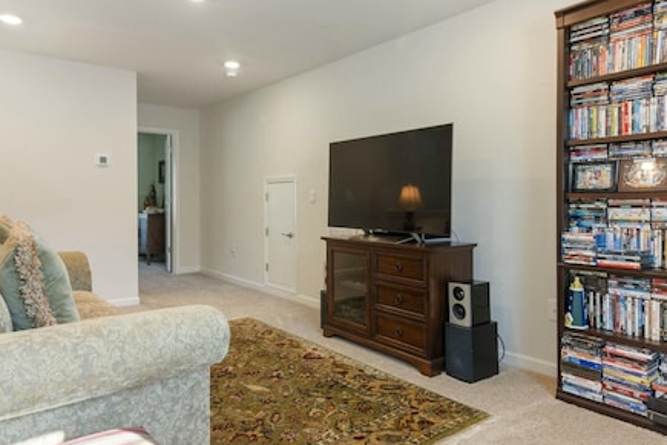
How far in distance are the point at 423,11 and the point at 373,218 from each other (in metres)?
1.55

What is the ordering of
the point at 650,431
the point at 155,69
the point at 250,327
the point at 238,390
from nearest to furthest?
the point at 650,431 → the point at 238,390 → the point at 250,327 → the point at 155,69

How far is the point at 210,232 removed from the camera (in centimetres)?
694

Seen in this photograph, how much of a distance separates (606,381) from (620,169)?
1.12 meters

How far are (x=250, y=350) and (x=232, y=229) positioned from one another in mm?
3139

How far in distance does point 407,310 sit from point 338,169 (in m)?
1.40

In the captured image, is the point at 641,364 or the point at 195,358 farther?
the point at 641,364

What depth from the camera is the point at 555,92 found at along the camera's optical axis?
301 centimetres

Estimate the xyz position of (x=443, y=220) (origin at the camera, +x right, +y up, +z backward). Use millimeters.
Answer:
(710, 12, -3135)

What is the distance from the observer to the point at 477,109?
11.5 feet

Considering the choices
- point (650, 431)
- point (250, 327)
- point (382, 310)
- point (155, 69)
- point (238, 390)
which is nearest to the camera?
point (650, 431)

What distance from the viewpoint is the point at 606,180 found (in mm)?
2672

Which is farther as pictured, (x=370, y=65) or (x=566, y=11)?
(x=370, y=65)

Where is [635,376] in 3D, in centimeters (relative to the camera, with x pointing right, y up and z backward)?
(151, -77, -243)

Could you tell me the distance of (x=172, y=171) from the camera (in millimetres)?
6974

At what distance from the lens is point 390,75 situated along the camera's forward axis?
13.7 feet

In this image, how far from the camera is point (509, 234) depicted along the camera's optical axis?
3.32 metres

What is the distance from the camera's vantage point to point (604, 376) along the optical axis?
253 cm

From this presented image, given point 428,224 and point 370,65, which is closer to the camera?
point 428,224

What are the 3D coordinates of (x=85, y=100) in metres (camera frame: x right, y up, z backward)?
(-2.50, 1.22, -4.76)

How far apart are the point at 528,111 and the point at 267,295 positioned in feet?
11.7

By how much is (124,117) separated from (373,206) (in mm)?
2998

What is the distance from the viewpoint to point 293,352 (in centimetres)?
351
